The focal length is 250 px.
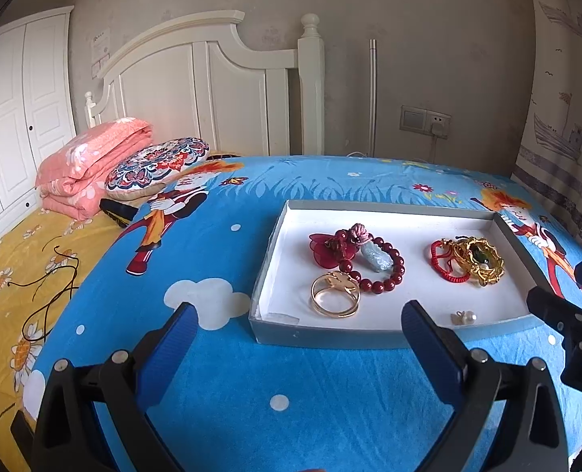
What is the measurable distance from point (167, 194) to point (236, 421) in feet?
1.223

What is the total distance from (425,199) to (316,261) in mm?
230

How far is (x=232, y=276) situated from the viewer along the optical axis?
23.8 centimetres

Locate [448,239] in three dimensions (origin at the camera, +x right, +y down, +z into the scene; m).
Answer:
(0.191, 0.004, 0.258)

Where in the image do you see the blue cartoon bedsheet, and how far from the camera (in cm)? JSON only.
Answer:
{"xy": [300, 392], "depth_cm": 14.4}

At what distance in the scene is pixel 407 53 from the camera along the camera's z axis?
0.569 meters

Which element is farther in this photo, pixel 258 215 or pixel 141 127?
pixel 141 127

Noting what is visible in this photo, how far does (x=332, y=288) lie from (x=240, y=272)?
9.2 cm

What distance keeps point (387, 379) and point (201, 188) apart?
0.385 metres

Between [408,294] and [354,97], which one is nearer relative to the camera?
[408,294]

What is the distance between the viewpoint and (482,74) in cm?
49.7

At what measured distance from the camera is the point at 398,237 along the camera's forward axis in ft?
0.872

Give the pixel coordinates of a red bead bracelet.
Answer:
(381, 268)

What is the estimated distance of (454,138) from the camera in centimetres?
66.5

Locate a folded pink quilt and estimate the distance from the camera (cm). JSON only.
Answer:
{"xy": [91, 168], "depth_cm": 71.4}

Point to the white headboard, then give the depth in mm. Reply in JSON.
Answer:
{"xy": [204, 91], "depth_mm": 822}

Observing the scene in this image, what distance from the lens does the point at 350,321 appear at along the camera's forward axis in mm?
187

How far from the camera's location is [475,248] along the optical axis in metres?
0.221

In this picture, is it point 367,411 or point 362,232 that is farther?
point 362,232

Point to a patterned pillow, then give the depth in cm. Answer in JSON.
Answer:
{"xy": [155, 168], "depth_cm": 60.0}

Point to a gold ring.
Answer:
[335, 300]

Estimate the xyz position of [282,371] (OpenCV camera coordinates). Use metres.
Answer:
(-0.007, 0.096, 0.158)

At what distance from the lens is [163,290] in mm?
224
